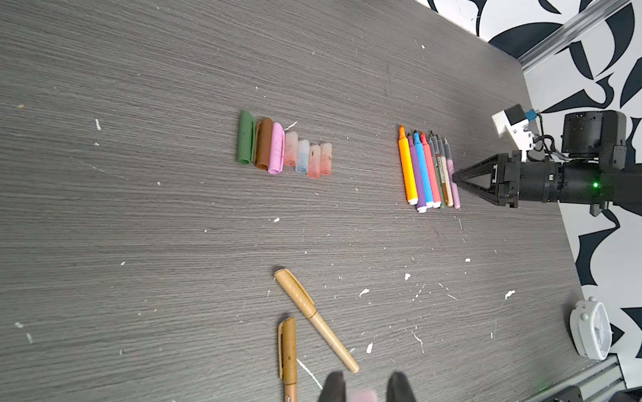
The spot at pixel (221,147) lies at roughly 36.4 centimetres from the camera.
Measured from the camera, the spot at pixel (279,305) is 33.9 centimetres away.
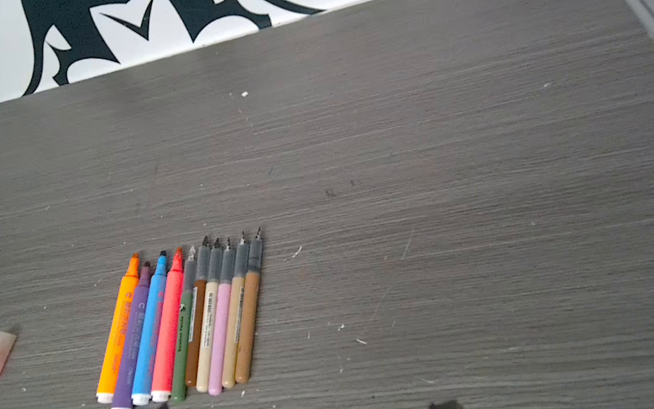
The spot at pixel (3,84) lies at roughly 60.3 centimetres from the camera.
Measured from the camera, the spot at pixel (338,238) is 34.5 centimetres away.
